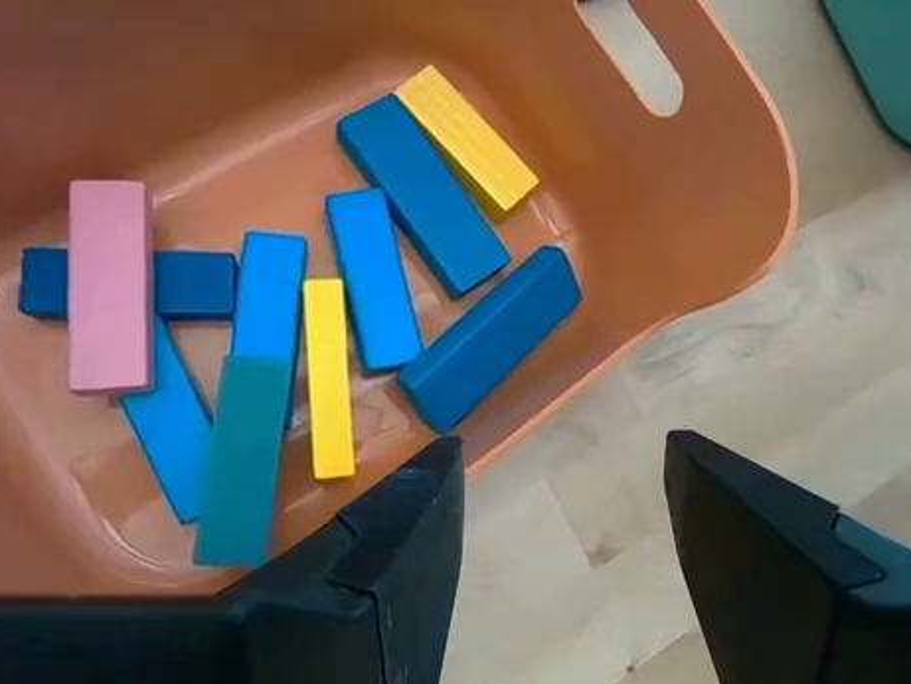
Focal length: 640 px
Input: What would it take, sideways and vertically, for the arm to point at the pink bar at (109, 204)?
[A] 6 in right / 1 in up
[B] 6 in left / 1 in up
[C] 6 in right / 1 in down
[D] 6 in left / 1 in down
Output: [B] 6 in left / 1 in up
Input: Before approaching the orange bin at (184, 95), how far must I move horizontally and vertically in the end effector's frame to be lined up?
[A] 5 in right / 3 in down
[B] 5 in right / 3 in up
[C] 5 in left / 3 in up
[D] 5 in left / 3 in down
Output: [C] 5 in left / 3 in up
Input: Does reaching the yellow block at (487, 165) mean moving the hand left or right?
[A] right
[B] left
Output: [B] left
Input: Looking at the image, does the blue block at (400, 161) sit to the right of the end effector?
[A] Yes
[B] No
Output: [B] No
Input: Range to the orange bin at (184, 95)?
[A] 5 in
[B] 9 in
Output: [B] 9 in
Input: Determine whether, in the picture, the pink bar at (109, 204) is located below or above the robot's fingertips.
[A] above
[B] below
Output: [A] above
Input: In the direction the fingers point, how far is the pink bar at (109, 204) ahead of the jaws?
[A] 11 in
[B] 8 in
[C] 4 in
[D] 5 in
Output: [D] 5 in
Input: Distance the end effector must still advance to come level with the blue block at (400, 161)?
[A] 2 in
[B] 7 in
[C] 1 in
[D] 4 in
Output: [B] 7 in
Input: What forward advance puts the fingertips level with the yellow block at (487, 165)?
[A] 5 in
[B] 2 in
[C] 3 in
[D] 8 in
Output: [D] 8 in
